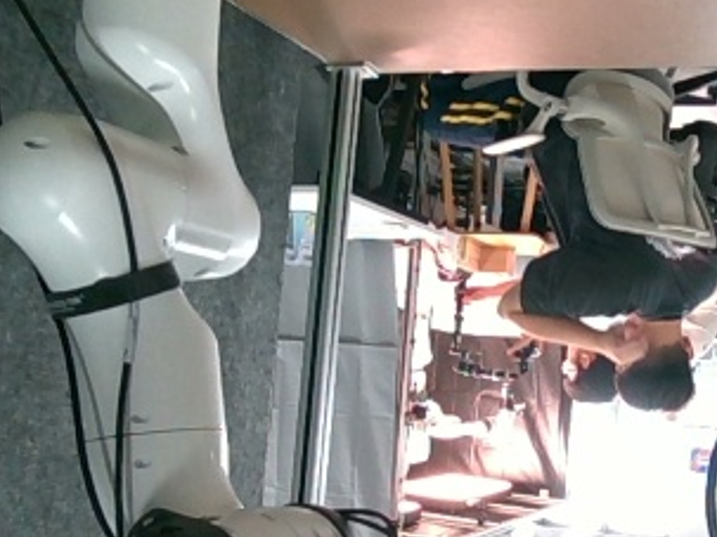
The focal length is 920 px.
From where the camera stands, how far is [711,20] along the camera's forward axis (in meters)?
1.14

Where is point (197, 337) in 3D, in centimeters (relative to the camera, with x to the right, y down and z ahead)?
(-12.1, 5.4, 72.6)

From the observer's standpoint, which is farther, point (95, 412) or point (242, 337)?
point (242, 337)

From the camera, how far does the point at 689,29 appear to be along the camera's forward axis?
118.7 centimetres

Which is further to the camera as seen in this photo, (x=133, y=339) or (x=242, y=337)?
(x=242, y=337)

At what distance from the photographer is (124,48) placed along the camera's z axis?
76.9 cm

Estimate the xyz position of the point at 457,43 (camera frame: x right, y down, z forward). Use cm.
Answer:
(14.5, -31.5, 134.7)

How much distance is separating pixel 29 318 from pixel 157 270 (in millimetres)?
395

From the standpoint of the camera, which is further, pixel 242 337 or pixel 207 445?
pixel 242 337

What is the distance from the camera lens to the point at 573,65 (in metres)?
1.37

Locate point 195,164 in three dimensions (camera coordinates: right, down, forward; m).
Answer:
(-0.130, -0.082, 0.798)

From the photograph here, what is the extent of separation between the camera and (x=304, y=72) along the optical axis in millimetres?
1567

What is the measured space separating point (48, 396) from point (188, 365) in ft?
1.39

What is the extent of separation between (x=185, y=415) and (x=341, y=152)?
2.833 ft

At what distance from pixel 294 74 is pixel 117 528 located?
100.5cm

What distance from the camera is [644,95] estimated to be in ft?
6.35

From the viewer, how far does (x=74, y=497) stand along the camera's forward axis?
109.9 cm

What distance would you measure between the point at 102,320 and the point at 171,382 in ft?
0.21

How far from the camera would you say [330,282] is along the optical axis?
4.900 ft

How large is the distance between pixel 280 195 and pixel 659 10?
65.7cm

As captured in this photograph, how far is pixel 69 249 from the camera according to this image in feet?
2.23
